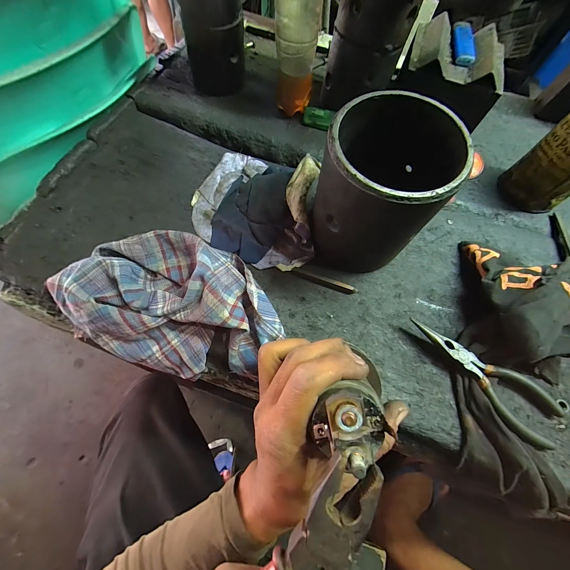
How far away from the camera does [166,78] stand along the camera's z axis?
405 mm

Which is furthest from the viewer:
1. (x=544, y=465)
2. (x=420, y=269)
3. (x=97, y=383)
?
(x=97, y=383)

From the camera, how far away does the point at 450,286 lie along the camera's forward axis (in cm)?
30.2

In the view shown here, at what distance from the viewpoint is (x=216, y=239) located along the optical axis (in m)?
0.312

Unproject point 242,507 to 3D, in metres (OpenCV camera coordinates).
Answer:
(-0.034, 0.176, 0.211)

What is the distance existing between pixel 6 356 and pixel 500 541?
1850mm

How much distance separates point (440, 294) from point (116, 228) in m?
0.379

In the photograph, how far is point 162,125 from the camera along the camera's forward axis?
36.9cm

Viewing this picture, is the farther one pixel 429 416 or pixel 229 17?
pixel 229 17

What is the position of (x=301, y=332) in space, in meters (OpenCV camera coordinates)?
(0.017, 0.049, 0.271)

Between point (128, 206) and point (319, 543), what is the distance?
0.358 metres

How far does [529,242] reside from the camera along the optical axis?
334 millimetres

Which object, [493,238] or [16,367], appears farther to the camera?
[16,367]

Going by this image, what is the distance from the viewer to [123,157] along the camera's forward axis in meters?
0.341

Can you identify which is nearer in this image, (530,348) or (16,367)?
(530,348)

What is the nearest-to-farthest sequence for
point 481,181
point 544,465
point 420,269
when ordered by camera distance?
point 544,465
point 420,269
point 481,181

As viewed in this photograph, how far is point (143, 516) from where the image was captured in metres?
0.334

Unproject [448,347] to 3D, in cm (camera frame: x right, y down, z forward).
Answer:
(15.9, 6.1, 25.8)

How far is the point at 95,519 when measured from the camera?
35.1 cm

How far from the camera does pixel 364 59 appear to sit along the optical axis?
1.051ft

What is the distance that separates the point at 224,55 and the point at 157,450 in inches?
22.20

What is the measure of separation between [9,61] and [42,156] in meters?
0.099

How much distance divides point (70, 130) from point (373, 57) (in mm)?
396
